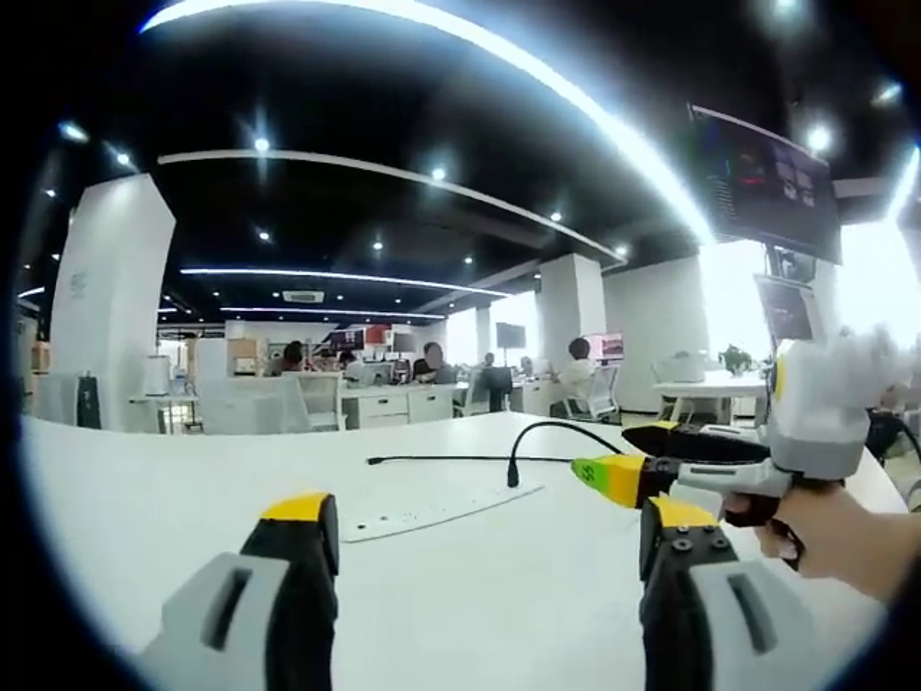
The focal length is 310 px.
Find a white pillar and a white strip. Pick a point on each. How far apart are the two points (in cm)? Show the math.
White pillar: pixel (570, 303), depth ~ 434.7 cm
White strip: pixel (622, 136), depth ~ 161.8 cm
Offset in the image plane ~ 87.6 cm
Depth offset = 434.7 - 161.8 = 272.9 cm
Total distance = sqrt(offset in the image plane**2 + depth offset**2) = sqrt(87.6**2 + 272.9**2) = 286.6 cm
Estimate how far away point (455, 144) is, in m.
2.252
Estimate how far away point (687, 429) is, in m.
0.187
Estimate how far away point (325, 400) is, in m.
1.897
